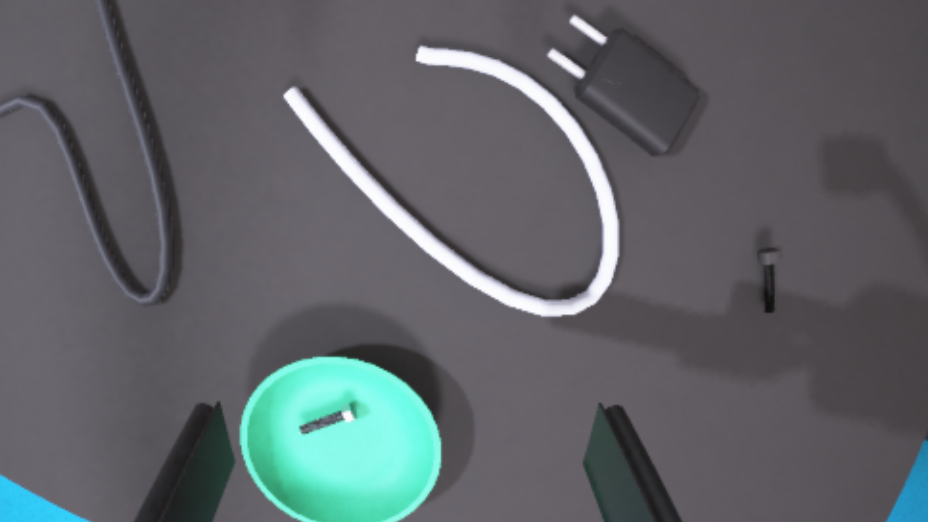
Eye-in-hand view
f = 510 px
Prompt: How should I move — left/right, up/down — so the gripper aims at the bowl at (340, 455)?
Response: left: 1.3 inches / down: 3.7 inches

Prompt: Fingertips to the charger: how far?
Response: 6.4 inches

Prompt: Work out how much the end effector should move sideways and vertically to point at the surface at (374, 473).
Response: left: 0.6 inches / down: 4.0 inches

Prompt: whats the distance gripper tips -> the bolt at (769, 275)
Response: 7.9 inches

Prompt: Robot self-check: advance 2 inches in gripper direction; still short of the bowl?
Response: yes

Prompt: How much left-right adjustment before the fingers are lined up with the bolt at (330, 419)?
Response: left: 1.4 inches

